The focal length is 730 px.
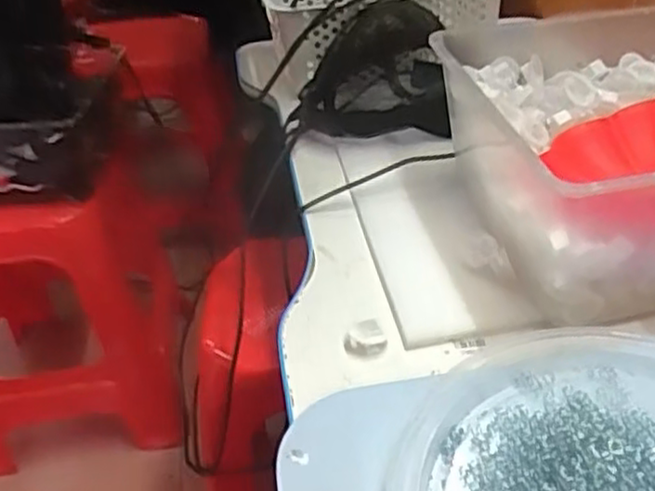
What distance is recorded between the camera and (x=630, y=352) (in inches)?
16.92

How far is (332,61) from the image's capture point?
0.859 metres

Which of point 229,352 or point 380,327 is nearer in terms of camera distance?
point 380,327

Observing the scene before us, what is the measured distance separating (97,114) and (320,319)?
2.387 ft

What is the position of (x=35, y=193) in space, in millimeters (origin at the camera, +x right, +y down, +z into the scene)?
(-442, -79, 1156)

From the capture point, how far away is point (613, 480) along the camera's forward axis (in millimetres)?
315

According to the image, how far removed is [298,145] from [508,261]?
1.097ft

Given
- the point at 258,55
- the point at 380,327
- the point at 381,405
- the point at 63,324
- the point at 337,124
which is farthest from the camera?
the point at 63,324

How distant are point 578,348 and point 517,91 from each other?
0.319m

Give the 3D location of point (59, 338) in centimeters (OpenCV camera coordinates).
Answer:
(-60.4, 21.2, 171.2)

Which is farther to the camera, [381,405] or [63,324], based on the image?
[63,324]

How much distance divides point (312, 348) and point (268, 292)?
333 mm

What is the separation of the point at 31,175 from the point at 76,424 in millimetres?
454

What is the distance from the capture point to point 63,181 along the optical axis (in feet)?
3.748

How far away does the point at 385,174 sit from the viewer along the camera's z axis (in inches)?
28.76

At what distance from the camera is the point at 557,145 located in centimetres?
63.2

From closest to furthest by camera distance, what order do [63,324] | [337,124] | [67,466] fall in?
[337,124] < [67,466] < [63,324]

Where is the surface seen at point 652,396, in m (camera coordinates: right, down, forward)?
(0.189, 0.088, 0.405)

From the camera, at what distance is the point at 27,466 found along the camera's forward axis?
1335 millimetres

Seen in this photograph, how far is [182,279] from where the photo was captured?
1748 millimetres

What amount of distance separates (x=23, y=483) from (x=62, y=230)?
0.492 m

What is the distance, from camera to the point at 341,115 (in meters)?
0.822

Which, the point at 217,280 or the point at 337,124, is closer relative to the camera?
the point at 337,124
